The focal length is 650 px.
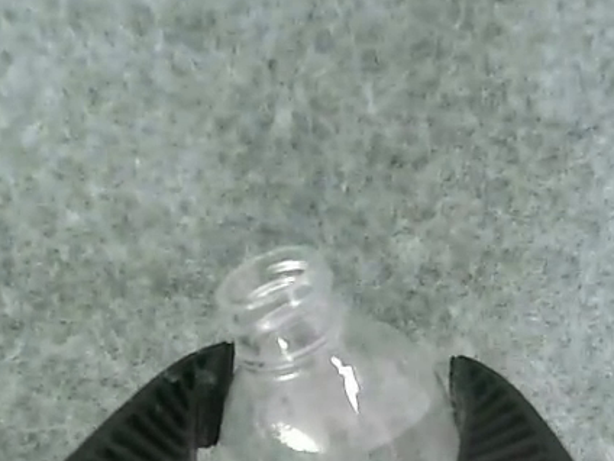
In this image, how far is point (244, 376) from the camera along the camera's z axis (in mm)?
135

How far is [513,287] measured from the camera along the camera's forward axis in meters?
0.156

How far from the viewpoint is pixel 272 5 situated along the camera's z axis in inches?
5.48

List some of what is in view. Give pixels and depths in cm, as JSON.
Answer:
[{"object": "uncapped bottle", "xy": [288, 351], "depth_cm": 13.5}]

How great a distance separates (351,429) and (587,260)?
72mm

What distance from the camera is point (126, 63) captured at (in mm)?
136

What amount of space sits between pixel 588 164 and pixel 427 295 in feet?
0.163

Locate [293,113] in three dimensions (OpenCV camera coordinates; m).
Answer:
(-0.003, -0.025, 0.142)

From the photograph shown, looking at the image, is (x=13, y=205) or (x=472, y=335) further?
(x=472, y=335)

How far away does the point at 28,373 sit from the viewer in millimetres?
138

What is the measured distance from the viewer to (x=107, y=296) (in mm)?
139

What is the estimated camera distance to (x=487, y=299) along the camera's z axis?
0.155m

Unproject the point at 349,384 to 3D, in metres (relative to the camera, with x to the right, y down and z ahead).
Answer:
(0.009, 0.033, 0.137)

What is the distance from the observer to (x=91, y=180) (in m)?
0.137

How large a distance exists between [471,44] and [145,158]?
2.98 inches
